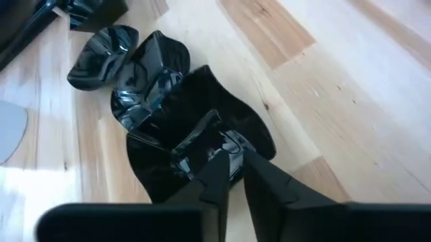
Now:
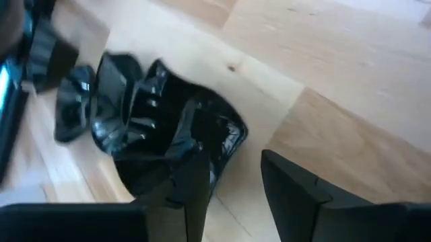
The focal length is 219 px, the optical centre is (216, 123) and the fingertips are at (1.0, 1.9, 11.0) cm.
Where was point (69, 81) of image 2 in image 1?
[108, 35]
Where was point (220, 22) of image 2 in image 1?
[274, 63]
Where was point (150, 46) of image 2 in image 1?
[201, 47]
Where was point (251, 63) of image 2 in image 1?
[285, 111]
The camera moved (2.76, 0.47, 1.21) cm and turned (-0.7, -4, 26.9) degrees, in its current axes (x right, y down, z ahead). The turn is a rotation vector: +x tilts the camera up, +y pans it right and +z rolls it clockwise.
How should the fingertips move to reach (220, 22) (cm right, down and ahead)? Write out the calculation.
In image 1: (274, 63)
Lens distortion: small
Corrected for the turn = (274, 63) rotated by (0.7, 4, -26.9) degrees = (255, 35)
Shift in x = 255 - 220 = 35 px
Pixels from centre = 255 - 216 = 39 px
Depth = (focal length * move right - pixels from centre * move ahead) / shift = (219 * 2.76 - 39 * 1.21) / 35 = (604.44 - 47.19) / 35 = 557.25 / 35 = 15.9 cm
Right of the camera = (x - centre x) * depth / focal length = (220 - 216) * 15.9 / 219 = 0.3 cm
Down from the camera = (y - centre y) * depth / focal length = (22 - 123) * 15.9 / 219 = -7.3 cm
Offset = (right, down, depth) - fingertips = (0.3, -7.3, 15.9) - (1.0, 1.9, 11.0) = (-0.7, -9.2, 4.9) cm
Would the fingertips close on that exact spot? no
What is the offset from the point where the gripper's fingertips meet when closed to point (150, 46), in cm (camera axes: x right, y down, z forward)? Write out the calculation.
In image 1: (201, 47)
Lens distortion: small
Corrected for the turn = (201, 47) rotated by (0.7, 4, -26.9) degrees = (183, 56)
Shift in x = 183 - 150 = 33 px
Pixels from centre = 183 - 216 = -33 px
Depth = (focal length * move right - pixels from centre * move ahead) / shift = (219 * 2.76 - (-33) * 1.21) / 33 = (604.44 - (-39.93)) / 33 = 644.37 / 33 = 19.5 cm
Right of the camera = (x - centre x) * depth / focal length = (150 - 216) * 19.5 / 219 = -5.9 cm
Down from the camera = (y - centre y) * depth / focal length = (46 - 123) * 19.5 / 219 = -6.9 cm
Offset = (right, down, depth) - fingertips = (-5.9, -6.9, 19.5) - (1.0, 1.9, 11.0) = (-6.9, -8.8, 8.5) cm
Would the fingertips close on that exact spot? no
